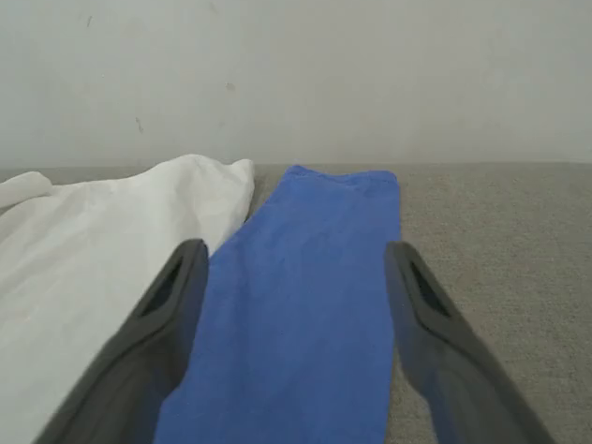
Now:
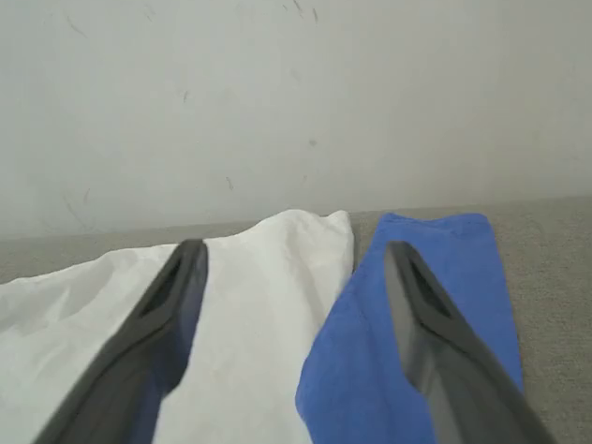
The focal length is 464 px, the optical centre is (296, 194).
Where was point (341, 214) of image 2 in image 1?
[245, 163]
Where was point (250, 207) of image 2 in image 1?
[161, 152]
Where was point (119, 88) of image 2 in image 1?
[12, 5]
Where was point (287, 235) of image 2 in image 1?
[179, 181]
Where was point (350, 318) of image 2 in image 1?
[225, 272]
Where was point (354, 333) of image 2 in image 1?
[225, 288]
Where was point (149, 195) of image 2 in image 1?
[49, 131]
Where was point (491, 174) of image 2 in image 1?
[412, 135]
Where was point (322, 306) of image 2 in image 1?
hidden
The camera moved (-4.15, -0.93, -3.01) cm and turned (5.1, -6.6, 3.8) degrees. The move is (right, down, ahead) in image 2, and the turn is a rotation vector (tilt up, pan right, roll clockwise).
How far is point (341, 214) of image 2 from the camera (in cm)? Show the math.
In image 1: (245, 163)
Lens distortion: small
With the camera's turn undone = (245, 163) rotated by (-5.1, 6.6, -3.8) degrees = (298, 206)
Parallax in x = 298 − 341 = -43 px
Pixels from centre = 298 − 296 = 2 px
Depth = (focal length × move right − pixels from centre × move ahead) ÷ parallax = (464 × (-4.15) − 2 × (-3.01)) ÷ (-43) = (-1925.6 − (-6.02)) ÷ (-43) = -1919.58 ÷ (-43) = 44.6 cm
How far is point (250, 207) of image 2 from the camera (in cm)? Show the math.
In image 1: (161, 152)
Lens distortion: small
With the camera's turn undone = (161, 152) rotated by (-5.1, 6.6, -3.8) degrees = (217, 201)
Parallax in x = 217 − 250 = -33 px
Pixels from centre = 217 − 296 = -79 px
Depth = (focal length × move right − pixels from centre × move ahead) ÷ parallax = (464 × (-4.15) − (-79) × (-3.01)) ÷ (-33) = (-1925.6 − 237.79) ÷ (-33) = -2163.39 ÷ (-33) = 65.6 cm
